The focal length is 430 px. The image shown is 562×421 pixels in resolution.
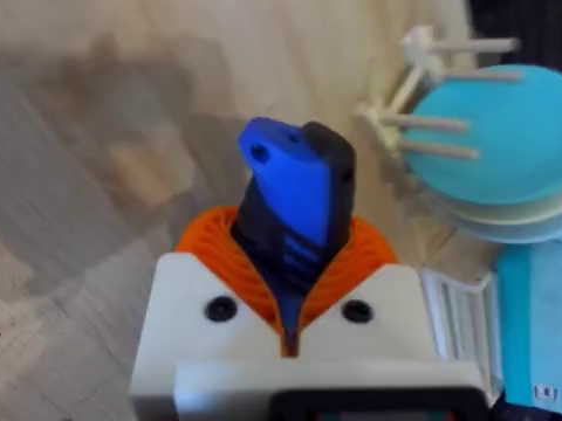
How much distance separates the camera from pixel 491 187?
263 millimetres

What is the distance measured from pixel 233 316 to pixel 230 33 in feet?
0.491

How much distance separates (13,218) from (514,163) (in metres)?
0.268

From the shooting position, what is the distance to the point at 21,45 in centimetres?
16.3

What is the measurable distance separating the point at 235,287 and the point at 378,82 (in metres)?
0.204

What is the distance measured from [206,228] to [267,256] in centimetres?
2.7

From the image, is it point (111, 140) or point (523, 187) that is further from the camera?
point (523, 187)

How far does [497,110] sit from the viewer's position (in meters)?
0.285

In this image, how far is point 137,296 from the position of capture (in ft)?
0.703

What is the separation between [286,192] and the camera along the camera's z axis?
0.167 m

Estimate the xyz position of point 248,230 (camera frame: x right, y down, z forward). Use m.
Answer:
(-0.013, 0.008, 0.175)

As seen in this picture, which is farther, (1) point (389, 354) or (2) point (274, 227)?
(2) point (274, 227)

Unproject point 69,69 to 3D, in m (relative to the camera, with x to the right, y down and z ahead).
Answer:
(-0.087, -0.058, 0.175)

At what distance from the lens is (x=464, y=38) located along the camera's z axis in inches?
13.84

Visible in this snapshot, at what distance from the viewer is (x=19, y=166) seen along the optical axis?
170mm

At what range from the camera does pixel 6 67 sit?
0.161 meters

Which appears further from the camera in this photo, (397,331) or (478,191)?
(478,191)
